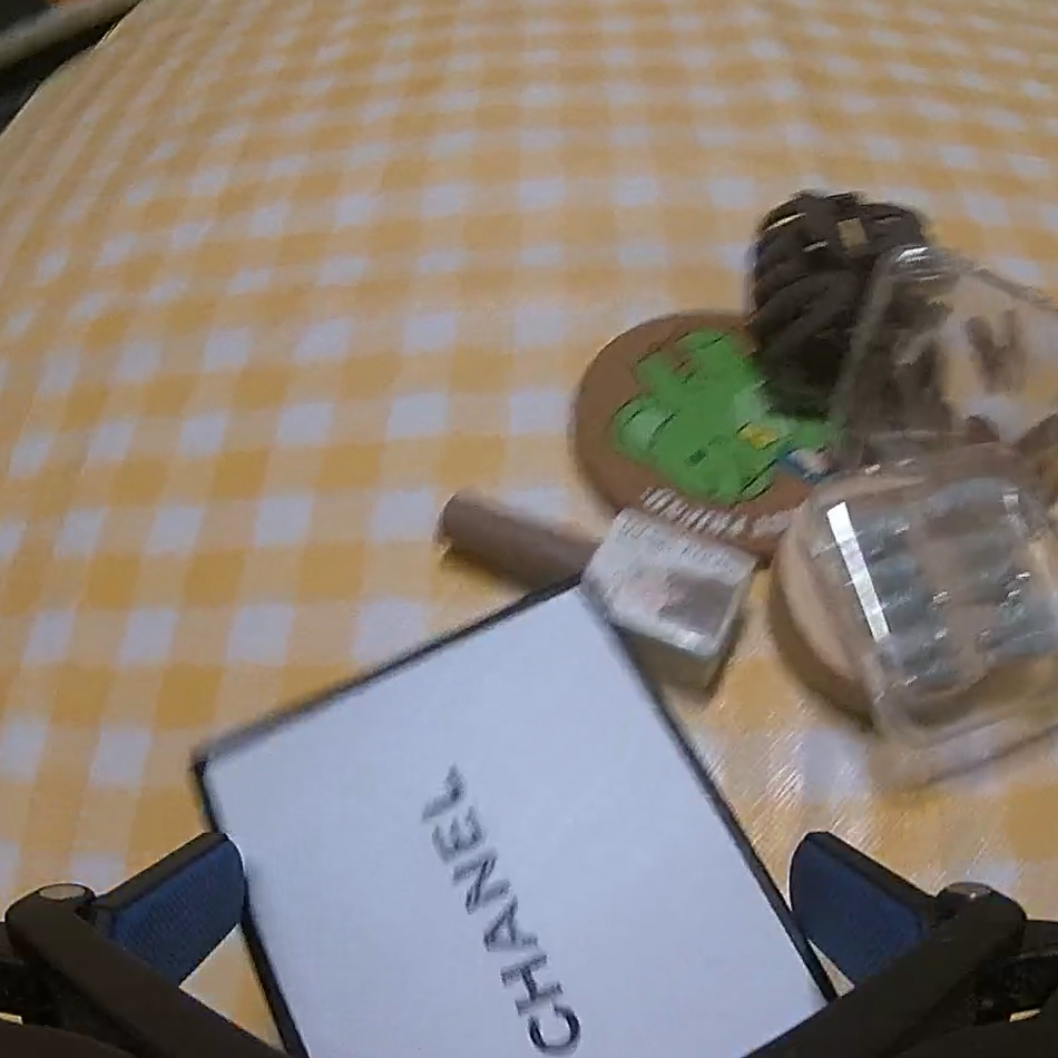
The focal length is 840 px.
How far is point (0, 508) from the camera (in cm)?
27.1
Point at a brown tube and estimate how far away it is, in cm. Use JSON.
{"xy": [506, 531], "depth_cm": 22.5}
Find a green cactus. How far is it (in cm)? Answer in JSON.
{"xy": [695, 424], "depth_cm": 24.5}
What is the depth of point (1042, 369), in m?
0.20
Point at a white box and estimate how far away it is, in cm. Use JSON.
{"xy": [473, 783], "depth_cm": 14.4}
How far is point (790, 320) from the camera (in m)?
0.23
